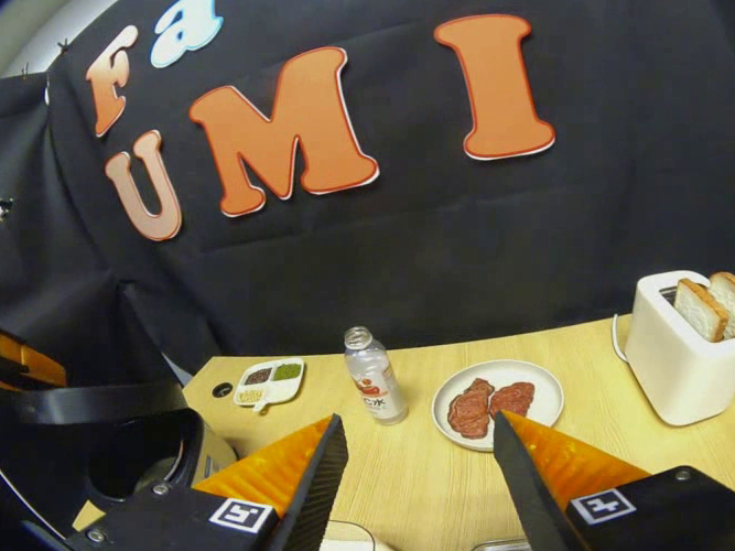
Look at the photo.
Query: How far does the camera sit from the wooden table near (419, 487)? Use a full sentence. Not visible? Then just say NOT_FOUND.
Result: The estimated depth of the wooden table near (419, 487) from the camera is 381 mm.
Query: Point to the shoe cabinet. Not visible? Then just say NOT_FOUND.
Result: NOT_FOUND
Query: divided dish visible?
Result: Yes.
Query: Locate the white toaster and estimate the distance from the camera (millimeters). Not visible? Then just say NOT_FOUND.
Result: (687, 360), 258 mm
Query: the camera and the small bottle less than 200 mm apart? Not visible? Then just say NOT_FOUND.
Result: No.
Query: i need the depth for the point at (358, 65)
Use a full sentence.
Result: Measured from the camera, the point at (358, 65) is 504 mm away.
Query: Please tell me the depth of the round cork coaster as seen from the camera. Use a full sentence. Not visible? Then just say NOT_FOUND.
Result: NOT_FOUND
